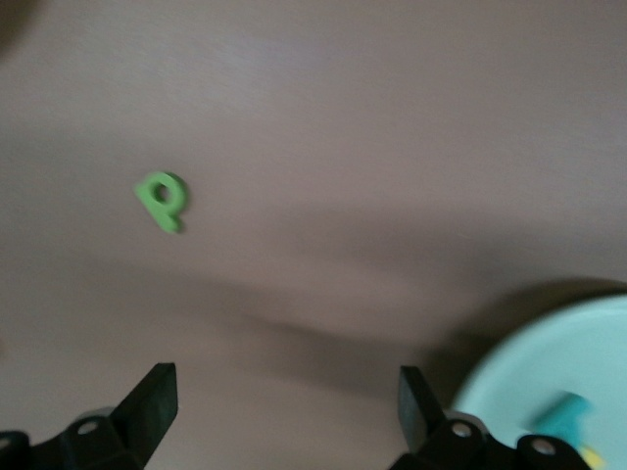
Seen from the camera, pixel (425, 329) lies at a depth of 23 cm.
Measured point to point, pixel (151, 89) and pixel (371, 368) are 21 cm apart.
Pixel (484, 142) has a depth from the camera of 20 cm.
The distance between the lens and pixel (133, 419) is 11 cm.
